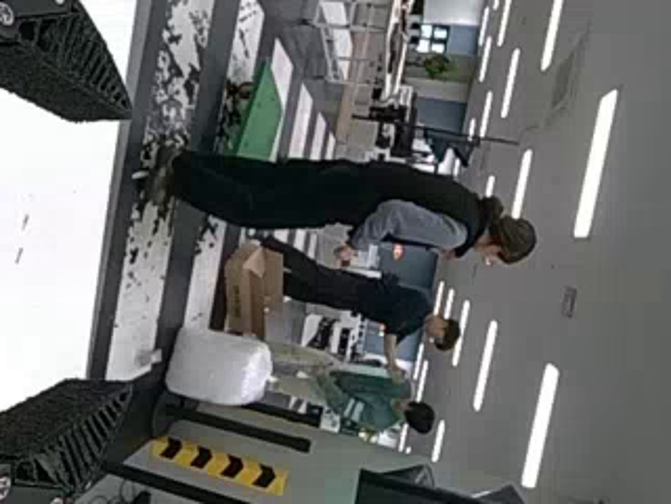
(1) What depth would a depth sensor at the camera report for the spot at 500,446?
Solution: Roughly 522 centimetres.
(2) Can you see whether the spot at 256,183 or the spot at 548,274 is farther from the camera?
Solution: The spot at 548,274.
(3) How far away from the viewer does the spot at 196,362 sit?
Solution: Roughly 247 centimetres.
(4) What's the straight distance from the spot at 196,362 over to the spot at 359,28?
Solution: Roughly 332 centimetres.
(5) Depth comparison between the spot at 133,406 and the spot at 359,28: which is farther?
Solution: The spot at 359,28.
